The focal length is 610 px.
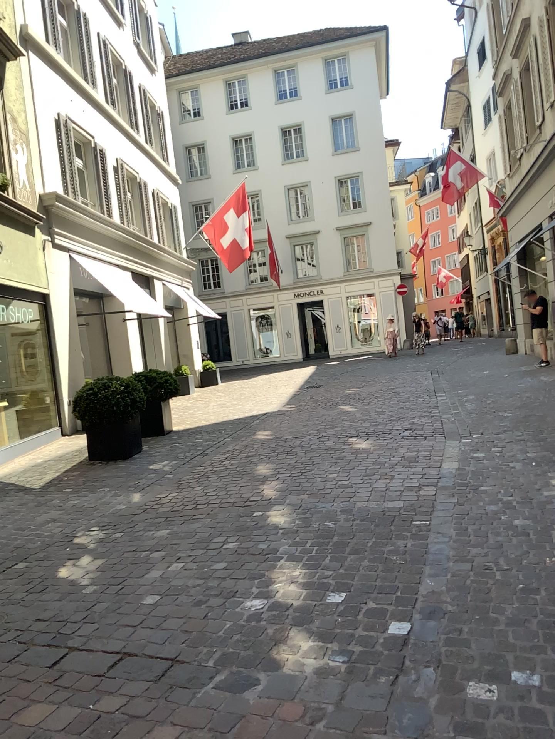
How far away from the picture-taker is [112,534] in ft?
14.4

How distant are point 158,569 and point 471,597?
176cm

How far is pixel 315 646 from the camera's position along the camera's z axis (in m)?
2.48

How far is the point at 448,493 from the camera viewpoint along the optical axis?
4.37 m

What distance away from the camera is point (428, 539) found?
3.53 m

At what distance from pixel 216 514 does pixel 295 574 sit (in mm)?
1398

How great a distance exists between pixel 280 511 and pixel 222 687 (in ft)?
7.05

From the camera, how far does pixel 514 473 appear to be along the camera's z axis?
15.4ft

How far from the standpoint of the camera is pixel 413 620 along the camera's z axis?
8.55ft

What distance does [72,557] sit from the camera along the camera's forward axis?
13.1 ft

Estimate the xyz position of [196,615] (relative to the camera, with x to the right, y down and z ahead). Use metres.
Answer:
(-0.39, 1.17, 2.88)

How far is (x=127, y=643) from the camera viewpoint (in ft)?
8.82

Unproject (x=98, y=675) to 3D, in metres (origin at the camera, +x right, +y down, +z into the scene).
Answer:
(-0.72, 1.24, 2.46)

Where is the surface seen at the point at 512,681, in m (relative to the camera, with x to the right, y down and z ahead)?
(0.81, 1.10, 2.13)

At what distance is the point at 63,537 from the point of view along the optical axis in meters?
4.47
